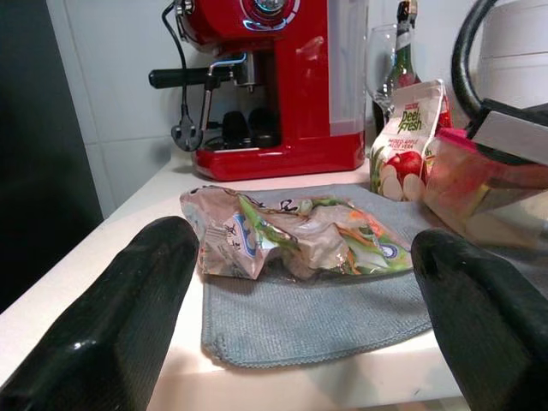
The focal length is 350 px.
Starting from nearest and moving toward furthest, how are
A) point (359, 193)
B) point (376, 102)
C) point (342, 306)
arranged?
point (342, 306) < point (359, 193) < point (376, 102)

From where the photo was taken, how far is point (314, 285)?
20.7 cm

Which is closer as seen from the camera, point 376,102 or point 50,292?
point 50,292

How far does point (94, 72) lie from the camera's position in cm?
64.6

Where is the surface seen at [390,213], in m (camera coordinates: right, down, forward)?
(0.103, 0.006, 0.313)

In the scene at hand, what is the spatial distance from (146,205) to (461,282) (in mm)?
399

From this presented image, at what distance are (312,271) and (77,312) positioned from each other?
158 millimetres

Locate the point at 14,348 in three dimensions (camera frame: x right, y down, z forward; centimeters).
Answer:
(-13.7, 7.4, 18.4)

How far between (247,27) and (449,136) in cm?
28.8

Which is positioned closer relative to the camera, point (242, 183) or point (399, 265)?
point (399, 265)

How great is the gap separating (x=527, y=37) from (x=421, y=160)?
0.31m

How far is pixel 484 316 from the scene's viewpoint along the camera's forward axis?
6.7 cm

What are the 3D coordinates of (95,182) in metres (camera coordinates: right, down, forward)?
(-0.367, -0.050, 0.711)

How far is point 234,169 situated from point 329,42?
21.0 centimetres

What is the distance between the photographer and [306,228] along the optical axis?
0.23 meters

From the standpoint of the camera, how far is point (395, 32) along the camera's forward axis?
592mm

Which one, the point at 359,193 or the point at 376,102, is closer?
the point at 359,193

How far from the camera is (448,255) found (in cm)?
8.2

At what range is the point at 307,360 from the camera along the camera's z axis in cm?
15.6

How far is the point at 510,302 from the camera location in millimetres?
62

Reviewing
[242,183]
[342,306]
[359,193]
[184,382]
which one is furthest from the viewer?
[242,183]

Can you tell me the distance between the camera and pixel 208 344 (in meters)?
0.17
